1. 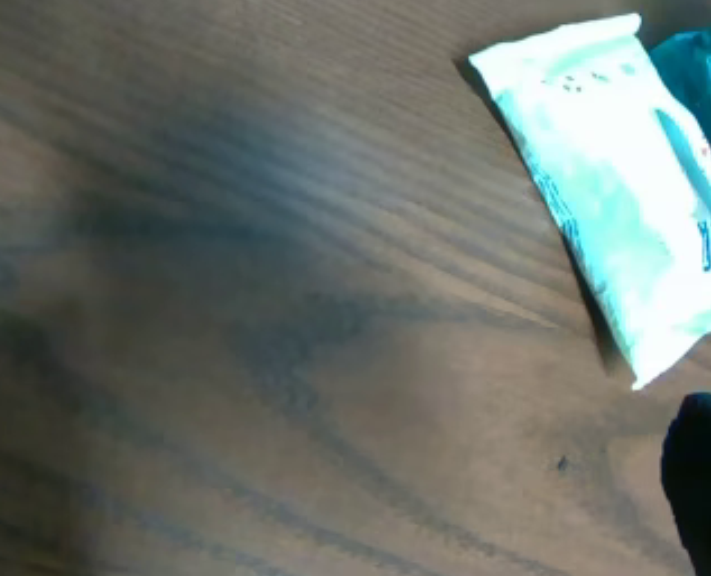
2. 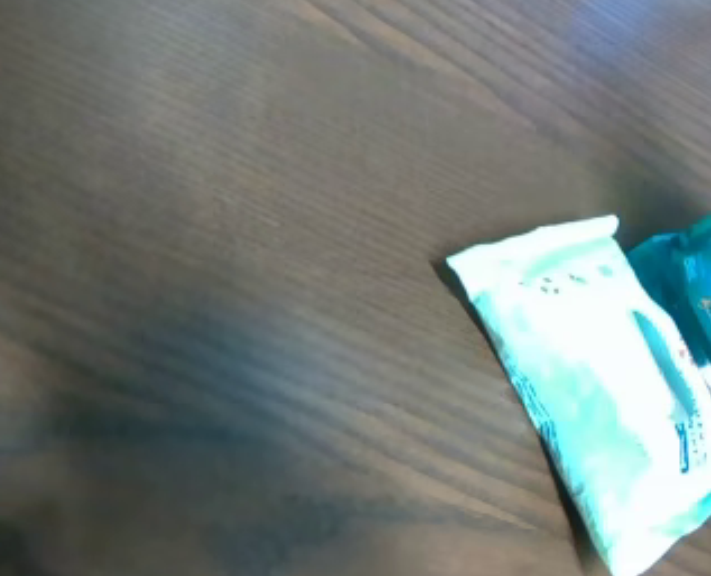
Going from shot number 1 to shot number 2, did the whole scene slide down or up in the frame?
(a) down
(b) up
a
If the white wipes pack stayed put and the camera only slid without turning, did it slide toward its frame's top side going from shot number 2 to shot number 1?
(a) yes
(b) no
b
